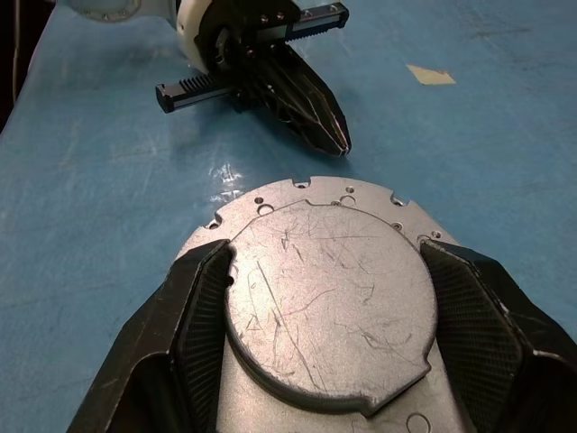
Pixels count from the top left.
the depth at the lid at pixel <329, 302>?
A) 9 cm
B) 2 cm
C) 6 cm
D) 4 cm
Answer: A) 9 cm
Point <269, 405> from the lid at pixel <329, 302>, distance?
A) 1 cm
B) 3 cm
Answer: B) 3 cm
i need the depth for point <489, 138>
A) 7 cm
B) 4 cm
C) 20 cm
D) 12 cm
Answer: C) 20 cm
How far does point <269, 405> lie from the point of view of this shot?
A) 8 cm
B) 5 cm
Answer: A) 8 cm
